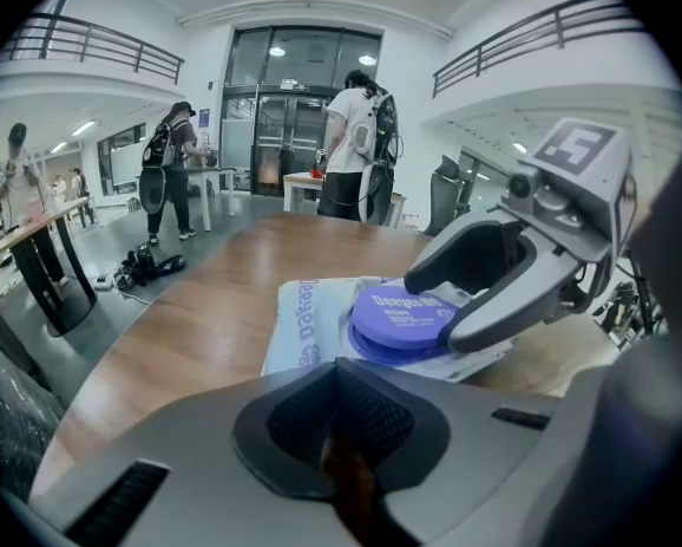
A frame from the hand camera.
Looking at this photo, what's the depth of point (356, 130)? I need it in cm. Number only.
80.2

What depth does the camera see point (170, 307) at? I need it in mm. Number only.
140

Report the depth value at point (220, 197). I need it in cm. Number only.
322.9

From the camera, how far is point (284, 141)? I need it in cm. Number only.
331.3

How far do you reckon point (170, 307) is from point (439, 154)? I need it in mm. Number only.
5030

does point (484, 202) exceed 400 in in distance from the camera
no

